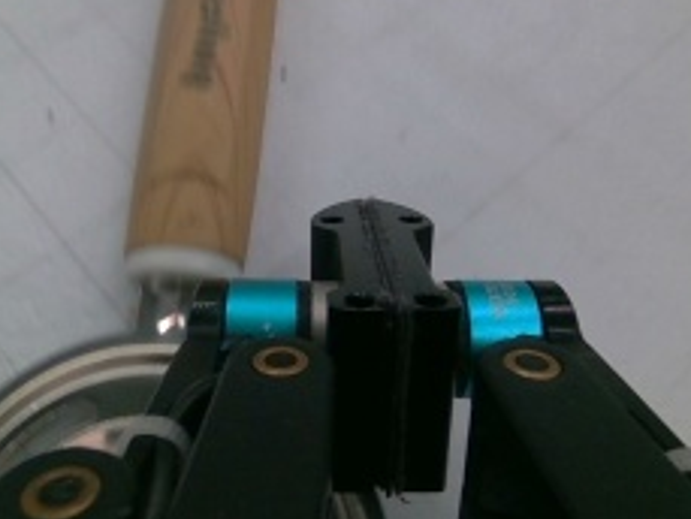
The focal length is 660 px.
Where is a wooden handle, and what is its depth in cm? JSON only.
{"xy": [206, 104], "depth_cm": 12.5}
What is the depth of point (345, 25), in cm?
16.4
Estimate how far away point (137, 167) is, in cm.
12.5
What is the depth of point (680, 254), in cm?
13.7
